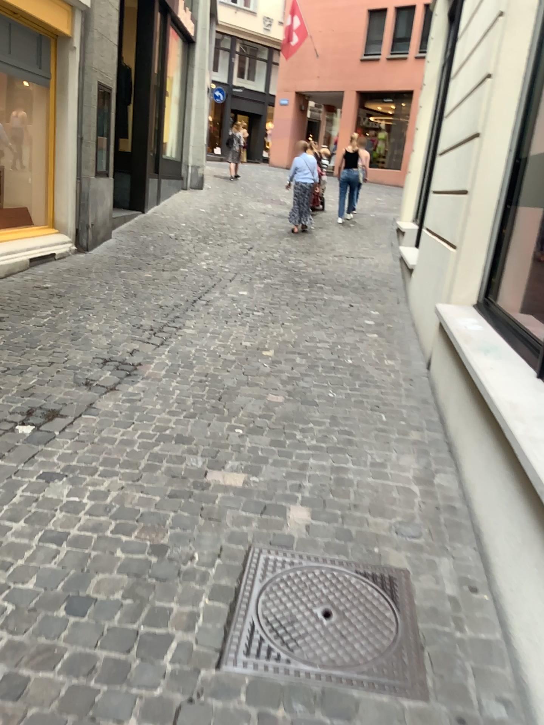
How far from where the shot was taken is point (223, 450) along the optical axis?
299 cm

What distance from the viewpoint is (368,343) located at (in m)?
4.93

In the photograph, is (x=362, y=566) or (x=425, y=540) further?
(x=425, y=540)

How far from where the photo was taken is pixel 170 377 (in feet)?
12.8

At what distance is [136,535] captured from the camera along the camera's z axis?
225cm

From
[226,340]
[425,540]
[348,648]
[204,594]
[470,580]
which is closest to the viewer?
[348,648]

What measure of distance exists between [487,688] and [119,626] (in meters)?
1.09

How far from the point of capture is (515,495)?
2.11 metres

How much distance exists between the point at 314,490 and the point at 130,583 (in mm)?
975

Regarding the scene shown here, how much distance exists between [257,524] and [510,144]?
10.00 feet

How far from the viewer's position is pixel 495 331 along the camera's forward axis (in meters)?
3.52

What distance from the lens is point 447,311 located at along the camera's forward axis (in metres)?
3.89

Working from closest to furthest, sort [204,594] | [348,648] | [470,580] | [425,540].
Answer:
1. [348,648]
2. [204,594]
3. [470,580]
4. [425,540]

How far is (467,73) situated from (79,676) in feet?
14.5

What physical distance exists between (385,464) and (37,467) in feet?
5.41

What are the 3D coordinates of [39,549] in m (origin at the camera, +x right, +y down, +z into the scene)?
(-0.82, 0.69, 2.14)

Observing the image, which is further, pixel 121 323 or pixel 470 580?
pixel 121 323

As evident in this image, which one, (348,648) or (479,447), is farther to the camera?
(479,447)

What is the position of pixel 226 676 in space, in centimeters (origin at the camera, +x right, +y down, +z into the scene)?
(-12, 90, 168)

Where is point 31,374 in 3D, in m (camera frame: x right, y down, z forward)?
(-1.50, 0.12, 3.77)

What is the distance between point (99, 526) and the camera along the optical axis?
7.52 feet

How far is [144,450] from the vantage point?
9.61 feet

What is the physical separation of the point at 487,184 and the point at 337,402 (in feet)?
5.91
